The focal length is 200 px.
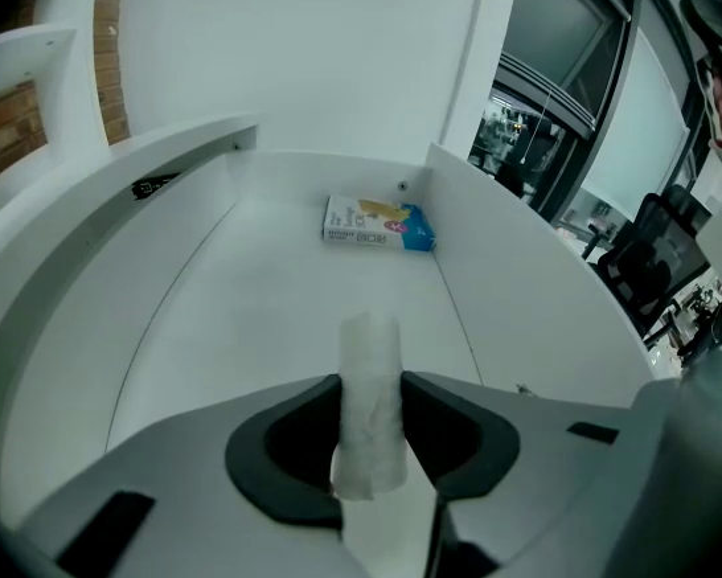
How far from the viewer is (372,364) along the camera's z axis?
93 millimetres

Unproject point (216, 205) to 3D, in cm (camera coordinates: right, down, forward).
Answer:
(-20.2, -11.4, 23.1)

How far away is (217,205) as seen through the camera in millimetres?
233

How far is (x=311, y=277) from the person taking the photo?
0.204 m

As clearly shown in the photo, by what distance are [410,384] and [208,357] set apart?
0.515 feet

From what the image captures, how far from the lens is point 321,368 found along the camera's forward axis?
0.481ft

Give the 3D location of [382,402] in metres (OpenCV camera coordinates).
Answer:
(0.010, 0.054, 0.087)

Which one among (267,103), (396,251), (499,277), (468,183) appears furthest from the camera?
(267,103)

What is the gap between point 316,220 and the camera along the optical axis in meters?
0.270

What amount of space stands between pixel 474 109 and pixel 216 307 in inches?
27.98

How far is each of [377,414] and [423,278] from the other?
168 millimetres

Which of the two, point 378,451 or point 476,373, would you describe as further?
point 476,373

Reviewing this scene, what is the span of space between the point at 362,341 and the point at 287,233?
0.202 metres

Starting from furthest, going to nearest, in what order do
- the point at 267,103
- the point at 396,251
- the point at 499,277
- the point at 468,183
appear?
the point at 267,103
the point at 396,251
the point at 468,183
the point at 499,277

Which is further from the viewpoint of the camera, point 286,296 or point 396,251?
point 396,251

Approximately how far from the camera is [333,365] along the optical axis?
149mm

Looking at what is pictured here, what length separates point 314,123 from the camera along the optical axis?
43.0cm

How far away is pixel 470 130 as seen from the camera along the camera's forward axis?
430mm

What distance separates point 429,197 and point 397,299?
0.170 meters

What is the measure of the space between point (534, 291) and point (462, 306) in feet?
0.279

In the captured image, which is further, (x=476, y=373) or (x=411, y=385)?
(x=476, y=373)

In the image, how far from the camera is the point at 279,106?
385mm

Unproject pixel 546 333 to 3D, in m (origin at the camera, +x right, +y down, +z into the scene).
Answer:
(0.116, 0.029, 0.097)
